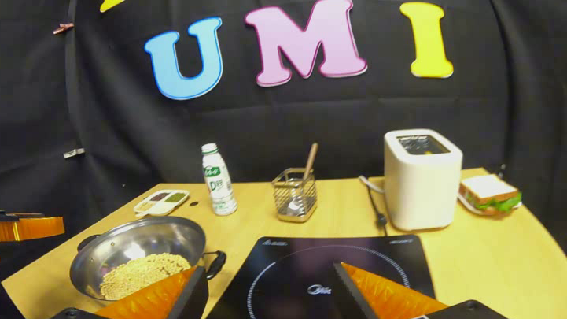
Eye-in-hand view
Question: Estimate the distance between the camera and the point at (x=325, y=291). (Unit: centimeters)
Answer: 28.7cm

Question: Find the depth of the point at (x=392, y=75). (Unit: centimeters)
Answer: 75.6cm

Question: Tell me if the point at (x=449, y=312) is beyond 20cm from the camera.
Answer: no

Question: Is the point at (x=203, y=79) more in the foreground than the point at (x=145, y=306)?
Answer: no

Question: What's the distance to the point at (x=182, y=104) from the camera position in centimeters?
Answer: 87.8cm

Question: please estimate depth for the point at (x=176, y=110)
(Unit: centimeters)
Answer: 88.7cm

